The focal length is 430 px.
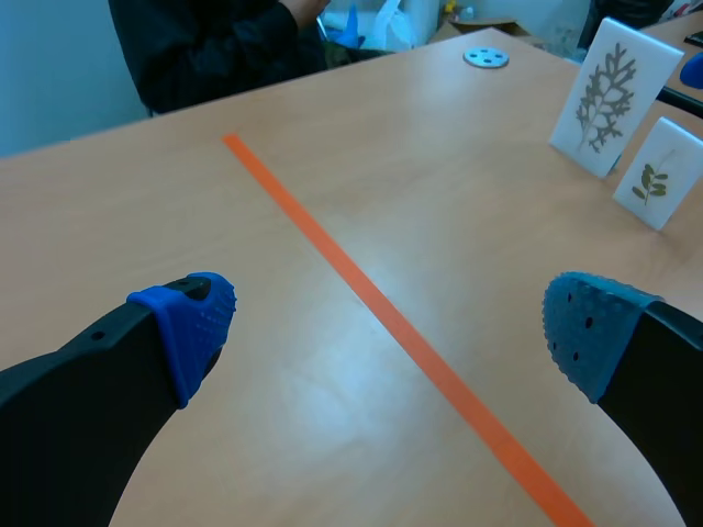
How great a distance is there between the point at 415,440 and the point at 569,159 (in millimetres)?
384

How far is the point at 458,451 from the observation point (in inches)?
11.36

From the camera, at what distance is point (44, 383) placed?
2.46 inches

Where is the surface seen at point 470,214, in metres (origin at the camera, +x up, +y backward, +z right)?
(0.058, -0.437, 0.117)

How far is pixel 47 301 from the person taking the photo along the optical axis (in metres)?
0.362

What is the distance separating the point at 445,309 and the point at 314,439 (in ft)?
0.492

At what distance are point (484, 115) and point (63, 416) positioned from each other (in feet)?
1.901

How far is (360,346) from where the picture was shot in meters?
0.340

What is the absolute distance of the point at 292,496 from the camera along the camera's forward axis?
0.887ft

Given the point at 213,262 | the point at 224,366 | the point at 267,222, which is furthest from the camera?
the point at 267,222

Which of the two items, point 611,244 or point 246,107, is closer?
point 611,244

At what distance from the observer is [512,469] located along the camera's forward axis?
0.924ft

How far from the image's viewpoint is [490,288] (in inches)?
14.89

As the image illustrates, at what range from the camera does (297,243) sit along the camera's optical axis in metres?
0.409

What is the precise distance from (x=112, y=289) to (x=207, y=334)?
1.055 feet

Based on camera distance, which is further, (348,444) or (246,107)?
(246,107)

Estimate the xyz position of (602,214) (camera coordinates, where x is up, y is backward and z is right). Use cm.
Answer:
(5.9, -44.1, 25.5)

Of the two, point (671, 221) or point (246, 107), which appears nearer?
point (671, 221)

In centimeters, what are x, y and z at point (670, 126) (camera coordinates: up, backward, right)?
(13.5, -39.6, 29.2)

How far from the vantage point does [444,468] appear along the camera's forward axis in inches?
11.10

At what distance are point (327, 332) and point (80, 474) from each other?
0.280m

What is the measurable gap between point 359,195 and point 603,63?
0.294 m

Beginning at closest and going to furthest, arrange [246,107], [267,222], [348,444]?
[348,444]
[267,222]
[246,107]
